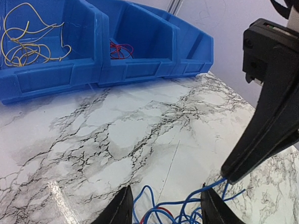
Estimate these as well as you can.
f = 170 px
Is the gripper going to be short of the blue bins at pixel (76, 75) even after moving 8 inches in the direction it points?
No
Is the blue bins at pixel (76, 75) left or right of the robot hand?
Left
